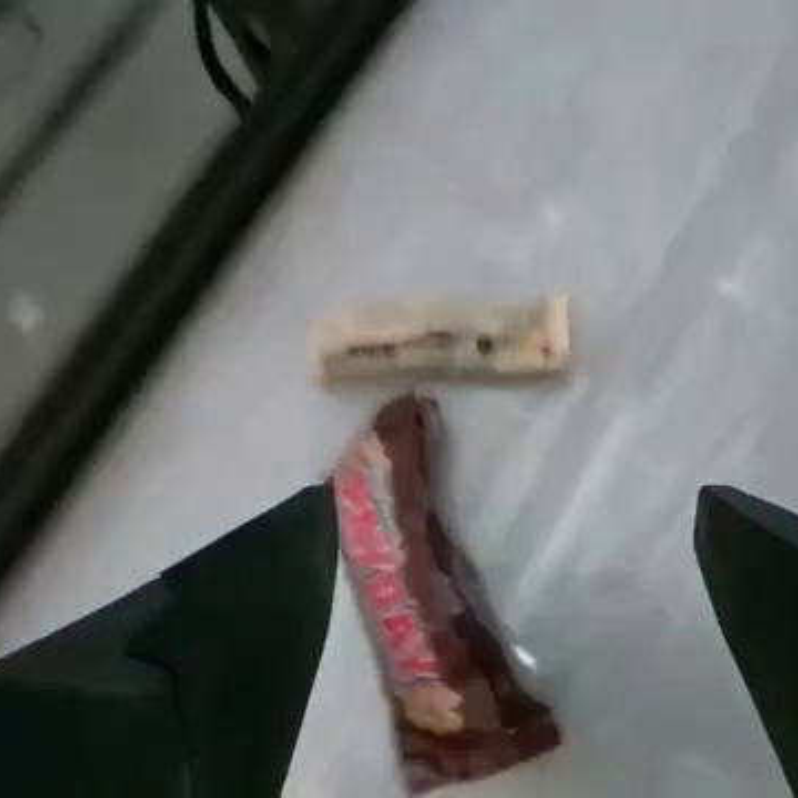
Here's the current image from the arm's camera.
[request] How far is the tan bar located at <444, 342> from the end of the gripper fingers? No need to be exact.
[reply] 10 centimeters
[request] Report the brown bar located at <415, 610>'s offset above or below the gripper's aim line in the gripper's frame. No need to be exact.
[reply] down: 5 centimeters
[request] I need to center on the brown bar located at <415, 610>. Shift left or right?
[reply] left
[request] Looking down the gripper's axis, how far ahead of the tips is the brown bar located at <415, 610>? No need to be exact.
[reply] 5 centimeters
